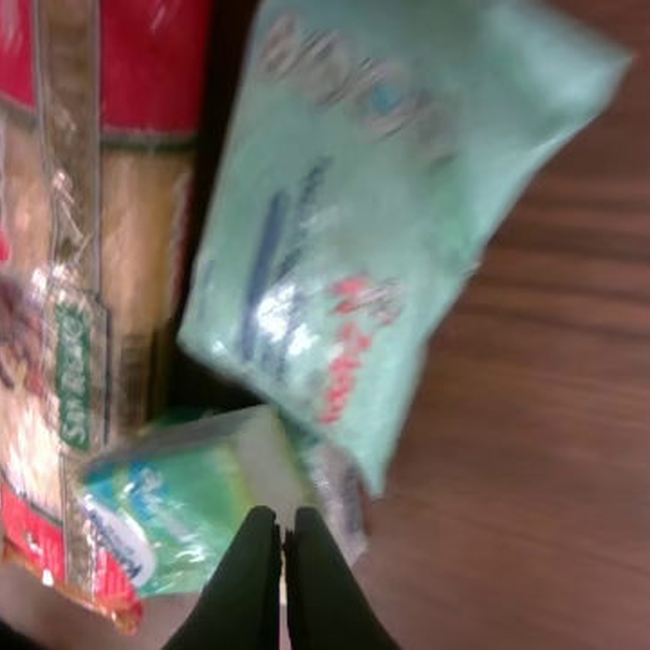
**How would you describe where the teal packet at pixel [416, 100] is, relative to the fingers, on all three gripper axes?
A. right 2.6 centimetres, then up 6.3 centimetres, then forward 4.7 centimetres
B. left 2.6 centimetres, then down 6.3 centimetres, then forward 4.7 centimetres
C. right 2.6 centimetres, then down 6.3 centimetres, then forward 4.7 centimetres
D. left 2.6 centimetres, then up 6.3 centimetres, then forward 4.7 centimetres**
A

